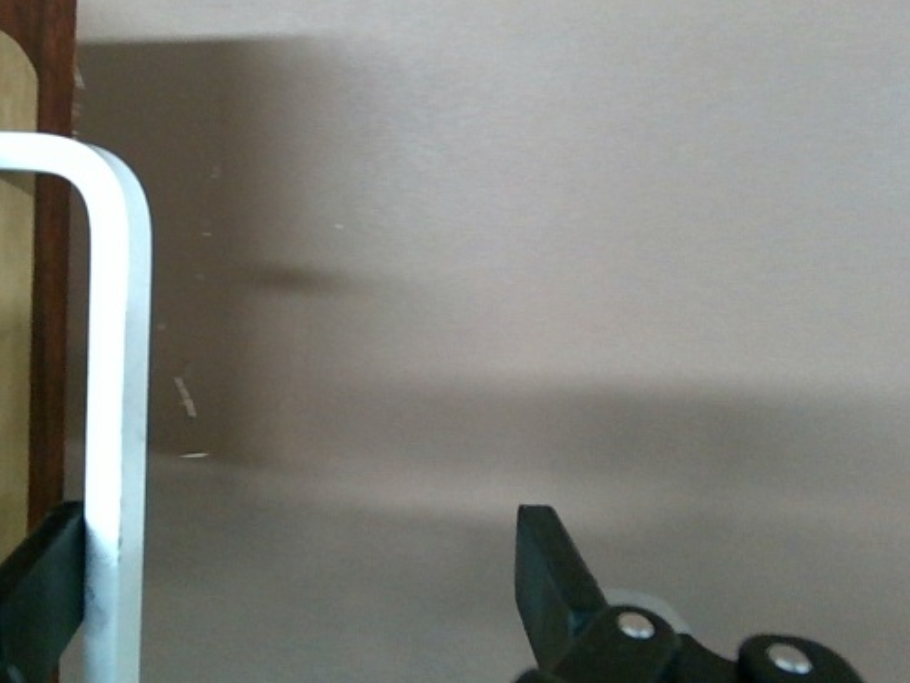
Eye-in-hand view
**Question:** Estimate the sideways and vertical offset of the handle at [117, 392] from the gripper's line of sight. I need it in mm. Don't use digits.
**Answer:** Thirty-six millimetres left; thirty-eight millimetres up.

